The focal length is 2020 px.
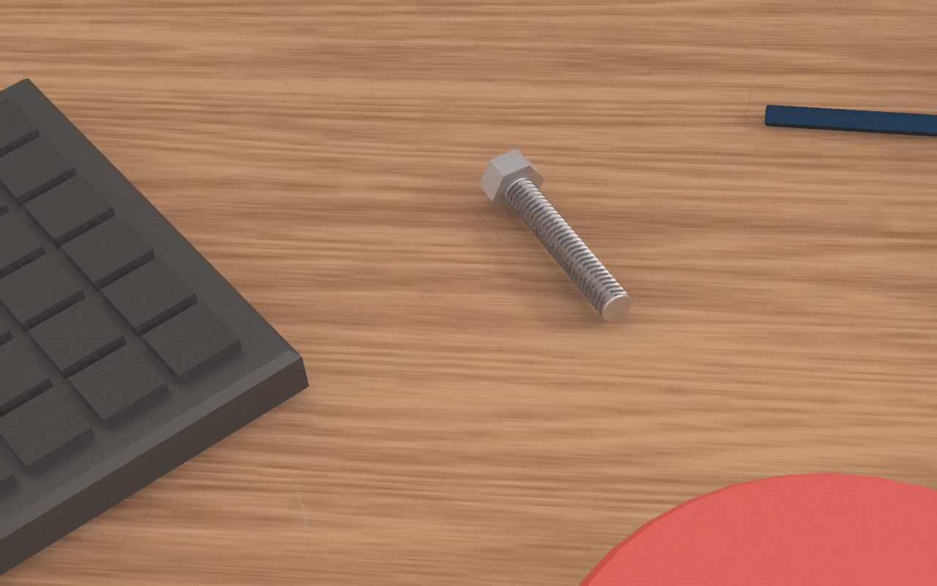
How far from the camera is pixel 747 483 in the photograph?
0.300 meters

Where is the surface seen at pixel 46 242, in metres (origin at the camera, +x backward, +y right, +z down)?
(-0.479, -0.100, -0.012)

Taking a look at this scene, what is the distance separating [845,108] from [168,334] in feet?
0.586

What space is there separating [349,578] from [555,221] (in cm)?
10.3

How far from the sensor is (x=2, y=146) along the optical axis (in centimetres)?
50.0

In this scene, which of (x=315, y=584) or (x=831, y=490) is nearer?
(x=831, y=490)

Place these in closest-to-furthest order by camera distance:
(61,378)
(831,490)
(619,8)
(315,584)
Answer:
(831,490)
(315,584)
(61,378)
(619,8)

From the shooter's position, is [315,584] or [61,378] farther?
[61,378]

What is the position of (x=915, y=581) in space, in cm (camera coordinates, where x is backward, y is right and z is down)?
(-28.4, 6.3, 4.1)

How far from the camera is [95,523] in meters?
0.437

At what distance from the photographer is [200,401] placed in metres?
0.439

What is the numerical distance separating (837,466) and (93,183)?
0.630 feet

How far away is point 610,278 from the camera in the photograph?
1.507 feet

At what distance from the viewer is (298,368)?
44.9 centimetres

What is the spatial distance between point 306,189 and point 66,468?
0.351 feet

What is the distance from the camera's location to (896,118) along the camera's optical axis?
1.617ft

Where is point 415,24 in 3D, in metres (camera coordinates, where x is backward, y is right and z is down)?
(-0.544, -0.014, -0.072)

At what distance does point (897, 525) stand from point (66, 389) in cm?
21.6

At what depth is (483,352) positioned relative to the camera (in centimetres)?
46.0

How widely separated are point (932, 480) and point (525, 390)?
9.1 cm

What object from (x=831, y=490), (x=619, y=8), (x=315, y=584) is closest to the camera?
(x=831, y=490)

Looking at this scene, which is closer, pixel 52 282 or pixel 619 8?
pixel 52 282

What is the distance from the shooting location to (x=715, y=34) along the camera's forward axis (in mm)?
529
